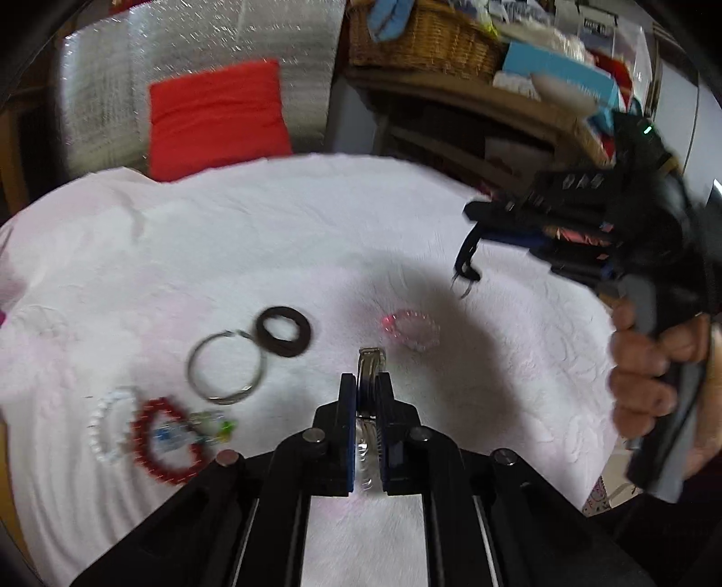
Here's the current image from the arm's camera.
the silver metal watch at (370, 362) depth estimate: 12.8 centimeters
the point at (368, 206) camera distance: 39.1 centimeters
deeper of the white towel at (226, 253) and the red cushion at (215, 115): the red cushion
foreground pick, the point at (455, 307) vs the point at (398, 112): the point at (455, 307)
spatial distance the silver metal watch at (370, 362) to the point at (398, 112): 113.0 centimeters
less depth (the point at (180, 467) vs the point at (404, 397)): the point at (180, 467)
